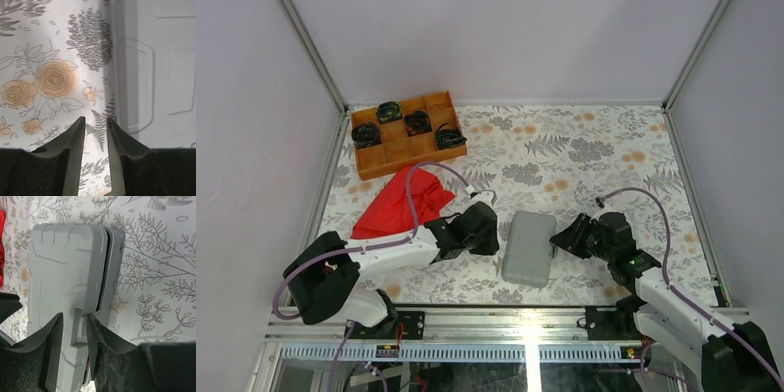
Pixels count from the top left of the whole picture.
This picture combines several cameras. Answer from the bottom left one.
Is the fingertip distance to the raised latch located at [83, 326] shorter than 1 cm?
No
